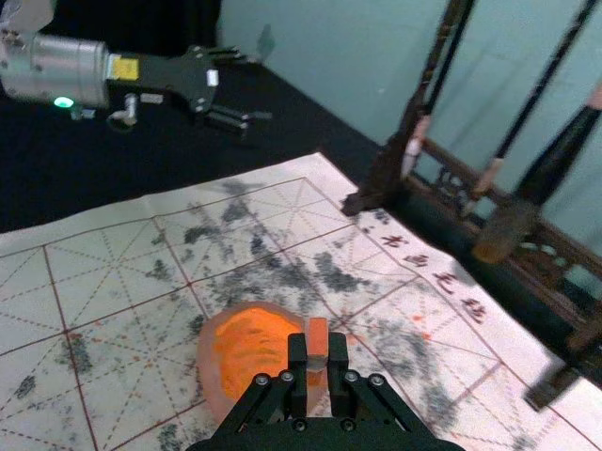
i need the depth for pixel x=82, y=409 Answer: Approximately 243 mm
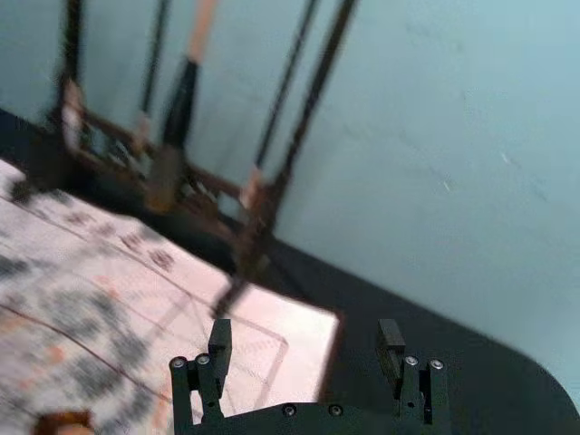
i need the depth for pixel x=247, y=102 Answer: Approximately 430 mm
